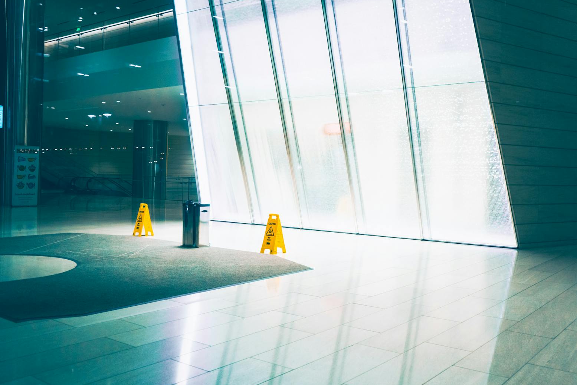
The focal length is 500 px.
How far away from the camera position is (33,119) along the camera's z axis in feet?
61.2

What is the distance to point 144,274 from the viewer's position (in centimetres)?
710

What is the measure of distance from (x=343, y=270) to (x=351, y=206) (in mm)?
4869

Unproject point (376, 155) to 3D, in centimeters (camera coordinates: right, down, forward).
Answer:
(207, -87, 1167)

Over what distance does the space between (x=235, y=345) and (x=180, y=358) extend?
1.71ft

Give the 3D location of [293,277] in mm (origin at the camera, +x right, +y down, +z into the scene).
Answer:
(72, 1209, 7150)

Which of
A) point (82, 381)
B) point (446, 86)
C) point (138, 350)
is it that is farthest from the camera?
point (446, 86)

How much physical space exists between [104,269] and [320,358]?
448cm

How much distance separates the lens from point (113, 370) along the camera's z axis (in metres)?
3.67

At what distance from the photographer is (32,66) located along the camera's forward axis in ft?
60.8

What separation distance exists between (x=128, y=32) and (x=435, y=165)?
14.9 m

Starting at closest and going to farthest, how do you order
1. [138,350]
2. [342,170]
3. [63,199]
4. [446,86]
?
[138,350]
[446,86]
[342,170]
[63,199]

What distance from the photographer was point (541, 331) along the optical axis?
4736 mm

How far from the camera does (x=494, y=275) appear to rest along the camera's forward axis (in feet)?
24.3

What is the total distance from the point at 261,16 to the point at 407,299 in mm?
9037

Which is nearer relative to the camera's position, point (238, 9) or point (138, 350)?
point (138, 350)

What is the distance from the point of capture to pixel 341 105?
1193 cm

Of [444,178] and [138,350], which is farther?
[444,178]

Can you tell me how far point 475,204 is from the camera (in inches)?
408

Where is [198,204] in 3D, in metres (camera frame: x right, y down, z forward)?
(-1.72, 0.23, 9.65)

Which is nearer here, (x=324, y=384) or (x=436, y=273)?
(x=324, y=384)

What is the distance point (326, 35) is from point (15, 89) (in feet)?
41.3

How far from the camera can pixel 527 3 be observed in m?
9.94
